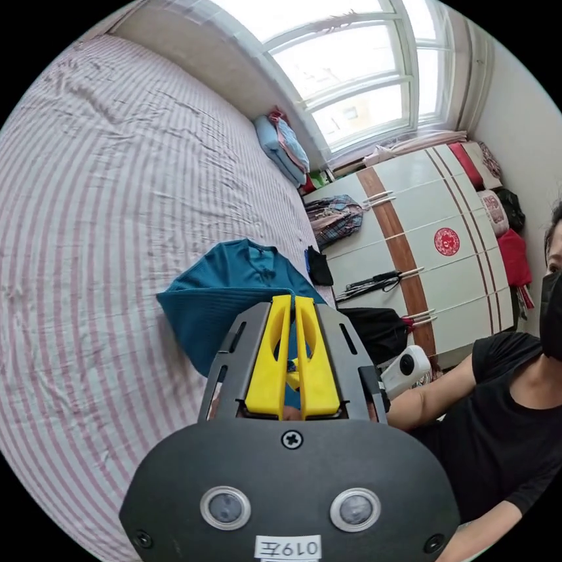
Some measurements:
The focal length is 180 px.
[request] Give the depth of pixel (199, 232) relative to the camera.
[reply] 49.8 cm
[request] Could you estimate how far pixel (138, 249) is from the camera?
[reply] 32.1 cm
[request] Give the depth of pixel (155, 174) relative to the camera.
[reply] 38.9 cm
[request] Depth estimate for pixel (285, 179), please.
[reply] 136.9 cm
